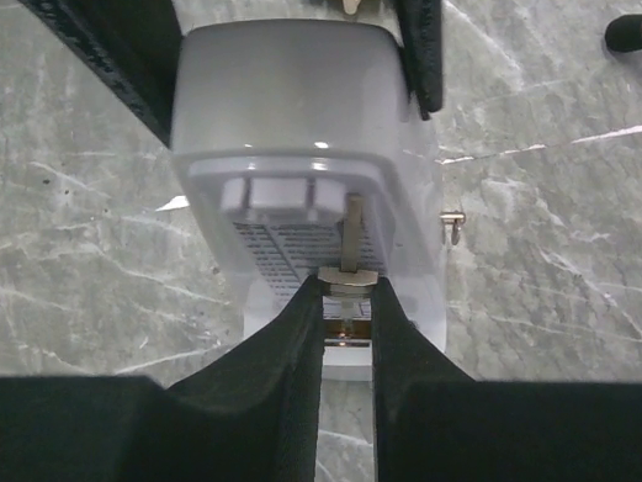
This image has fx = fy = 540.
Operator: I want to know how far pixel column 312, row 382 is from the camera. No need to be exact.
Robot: Approximately 11 centimetres
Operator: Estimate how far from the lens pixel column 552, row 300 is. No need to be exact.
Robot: Approximately 26 centimetres
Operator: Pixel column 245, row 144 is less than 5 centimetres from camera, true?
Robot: No
